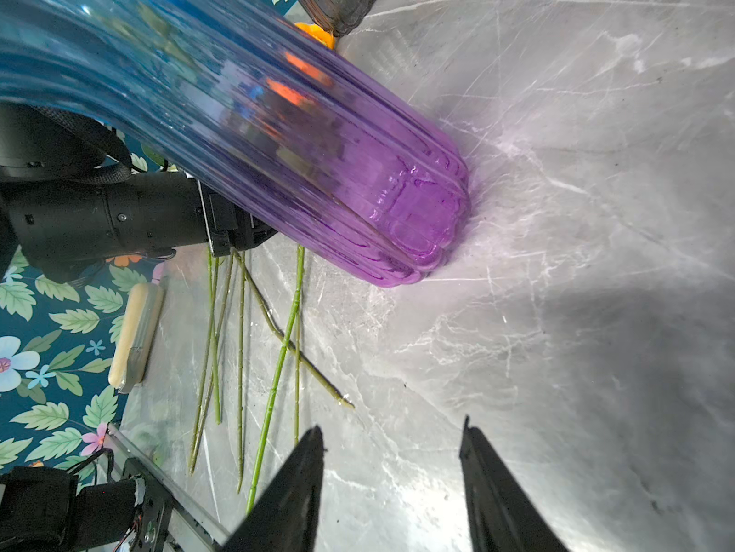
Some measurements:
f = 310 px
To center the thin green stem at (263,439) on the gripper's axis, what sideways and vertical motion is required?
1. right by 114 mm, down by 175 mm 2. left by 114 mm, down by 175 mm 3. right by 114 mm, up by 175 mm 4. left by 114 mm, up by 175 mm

2. left by 114 mm, down by 175 mm

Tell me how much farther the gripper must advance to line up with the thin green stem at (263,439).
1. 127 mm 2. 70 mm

1. 127 mm

